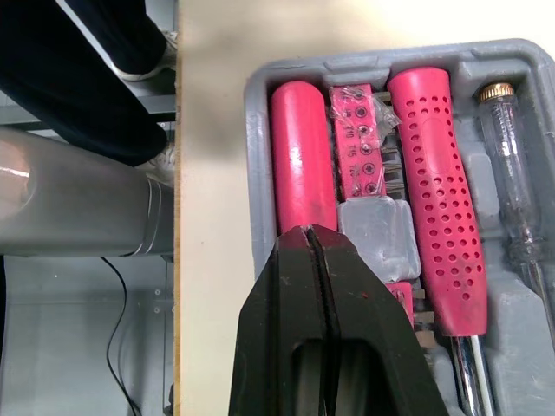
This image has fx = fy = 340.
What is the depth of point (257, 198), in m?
0.129
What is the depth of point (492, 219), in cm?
12.9
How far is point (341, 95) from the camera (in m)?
0.135
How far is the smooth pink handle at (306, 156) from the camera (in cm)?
12.9
